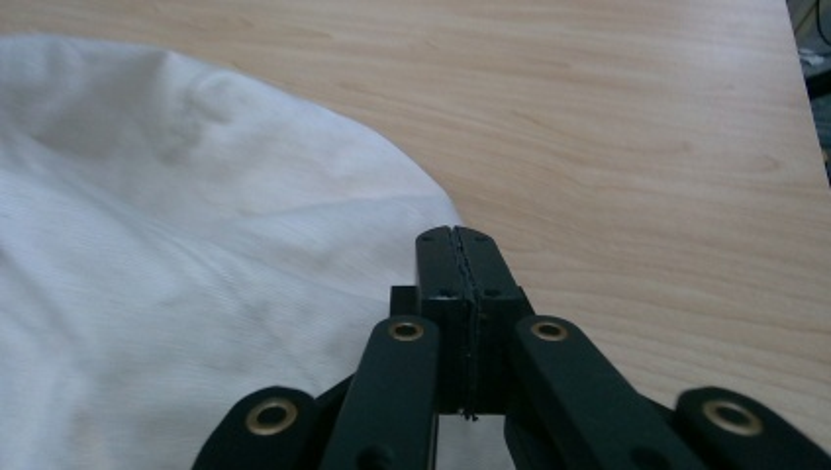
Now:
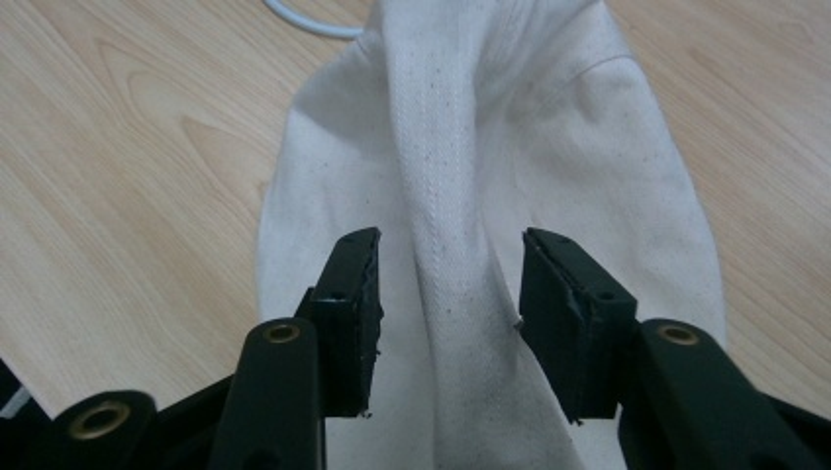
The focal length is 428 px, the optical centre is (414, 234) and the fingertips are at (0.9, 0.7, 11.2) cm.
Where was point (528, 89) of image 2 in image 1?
[158, 132]
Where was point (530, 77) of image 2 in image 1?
[152, 123]
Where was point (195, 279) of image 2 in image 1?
out of view
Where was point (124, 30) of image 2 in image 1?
out of view
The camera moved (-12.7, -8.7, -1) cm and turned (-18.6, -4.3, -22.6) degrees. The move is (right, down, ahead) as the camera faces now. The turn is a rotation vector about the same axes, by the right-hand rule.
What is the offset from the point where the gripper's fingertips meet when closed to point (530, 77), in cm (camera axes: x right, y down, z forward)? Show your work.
Same point in image 1: (152, 123)
Lens distortion: small
Corrected for the turn = (152, 123) rotated by (18.6, 4.3, 22.6) degrees = (249, -141)
Shift in x = 249 - 530 = -281 px
Pixels from centre = 249 - 414 = -165 px
Depth = (focal length × move right - pixels from centre × move ahead) / shift = (428 × (-12.7) - (-165) × (-1)) / (-281) = (-5435.6 - 165) / (-281) = -5600.6 / (-281) = 19.9 cm
Right of the camera = (x - centre x) × depth / focal length = (530 - 414) × 19.9 / 428 = 5.4 cm
Down from the camera = (y - centre y) × depth / focal length = (77 - 234) × 19.9 / 428 = -7.3 cm
Offset = (right, down, depth) - fingertips = (5.4, -7.3, 19.9) - (0.9, 0.7, 11.2) = (4.5, -8.0, 8.7) cm
If I closed now, would that point be between the fingertips? no
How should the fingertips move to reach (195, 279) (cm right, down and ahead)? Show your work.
Same point in image 1: out of view, so can't triangulate
Depth ≈ 19.7 cm
Right of the camera = (x - centre x) × depth / focal length = (195 - 414) × 19.7 / 428 = -10.1 cm
Down from the camera = (y - centre y) × depth / focal length = (279 - 234) × 19.7 / 428 = 2.1 cm
Offset = (right, down, depth) - fingertips = (-10.1, 2.1, 19.7) - (0.9, 0.7, 11.2) = (-11.0, 1.4, 8.5) cm
If I closed now, would that point be between the fingertips? no
